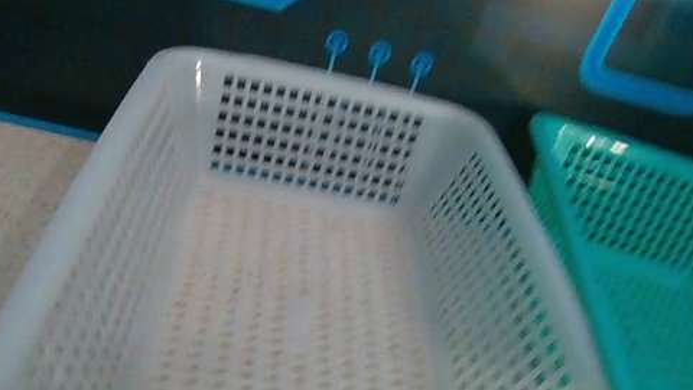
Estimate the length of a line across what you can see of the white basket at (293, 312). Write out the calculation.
True span ~ 26.4 cm
Edges: (23, 275), (584, 321)
Apparent span = sqrt((584 - 23)**2 + (321 - 275)**2) = 563 px
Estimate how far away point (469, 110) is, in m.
0.50
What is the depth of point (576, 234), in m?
0.36
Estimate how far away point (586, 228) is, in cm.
53.2
